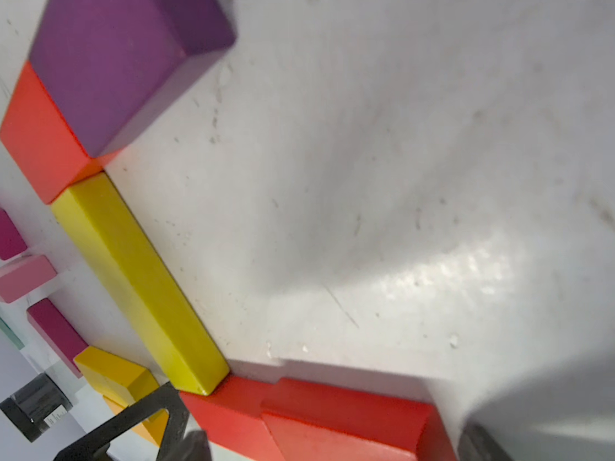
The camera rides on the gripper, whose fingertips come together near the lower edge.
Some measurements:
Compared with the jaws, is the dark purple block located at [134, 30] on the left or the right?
left
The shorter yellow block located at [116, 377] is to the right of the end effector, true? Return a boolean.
false
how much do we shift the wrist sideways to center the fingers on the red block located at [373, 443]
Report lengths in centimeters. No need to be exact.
1 to the right
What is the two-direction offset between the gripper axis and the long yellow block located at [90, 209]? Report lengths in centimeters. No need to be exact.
9 to the left and 4 up
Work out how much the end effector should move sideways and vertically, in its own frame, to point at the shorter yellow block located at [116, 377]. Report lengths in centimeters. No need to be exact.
14 to the left and 9 down
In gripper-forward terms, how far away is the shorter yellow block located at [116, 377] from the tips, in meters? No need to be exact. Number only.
0.11
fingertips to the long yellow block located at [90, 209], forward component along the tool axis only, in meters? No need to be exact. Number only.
0.06
